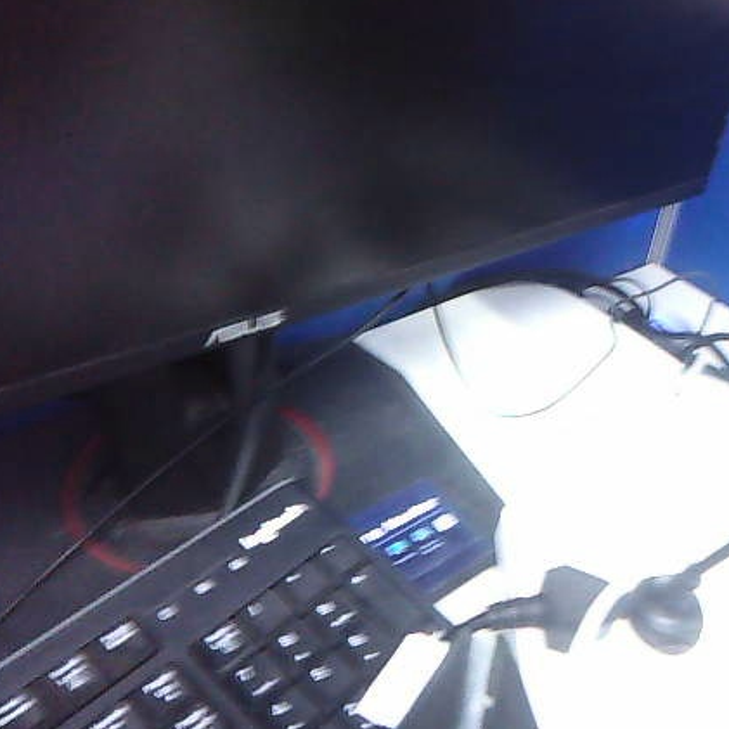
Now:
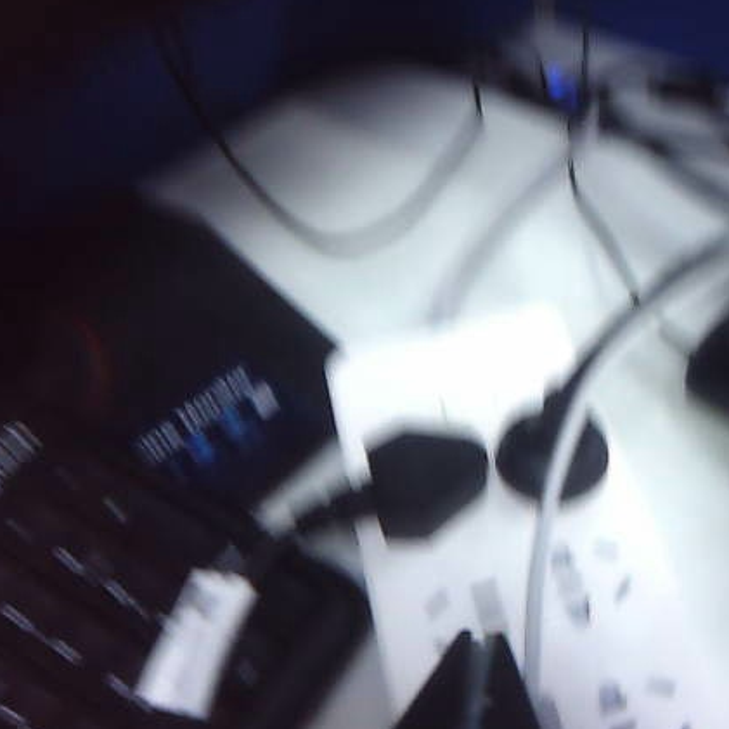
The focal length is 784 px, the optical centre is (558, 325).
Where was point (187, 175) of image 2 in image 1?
[392, 332]
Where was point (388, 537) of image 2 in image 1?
[548, 645]
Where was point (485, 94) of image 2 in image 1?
[618, 327]
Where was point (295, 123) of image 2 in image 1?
[474, 309]
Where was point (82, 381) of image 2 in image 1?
[314, 477]
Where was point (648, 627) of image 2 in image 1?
out of view
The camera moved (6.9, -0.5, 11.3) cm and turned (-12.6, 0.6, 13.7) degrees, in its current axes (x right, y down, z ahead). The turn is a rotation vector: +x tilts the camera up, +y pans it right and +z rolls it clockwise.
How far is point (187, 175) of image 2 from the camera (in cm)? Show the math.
Same point in image 1: (392, 332)
Lens distortion: small
Corrected for the turn = (392, 332) rotated by (12.6, -0.6, -13.7) degrees = (366, 200)
Parallax in x = 366 − 187 = 179 px
Pixels from centre = 366 − 558 = -192 px
Depth = (focal length × move right − pixels from centre × move ahead) ÷ parallax = (784 × 6.9 − (-192) × 11.3) ÷ 179 = (5409.6 − (-2169.6)) ÷ 179 = 7579.2 ÷ 179 = 42.3 cm
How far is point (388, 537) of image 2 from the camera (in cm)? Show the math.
Same point in image 1: (548, 645)
Lens distortion: small
Corrected for the turn = (548, 645) rotated by (12.6, -0.6, -13.7) degrees = (592, 454)
Parallax in x = 592 − 388 = 204 px
Pixels from centre = 592 − 558 = 34 px
Depth = (focal length × move right − pixels from centre × move ahead) ÷ parallax = (784 × 6.9 − 34 × 11.3) ÷ 204 = (5409.6 − 384.2) ÷ 204 = 5025.4 ÷ 204 = 24.6 cm
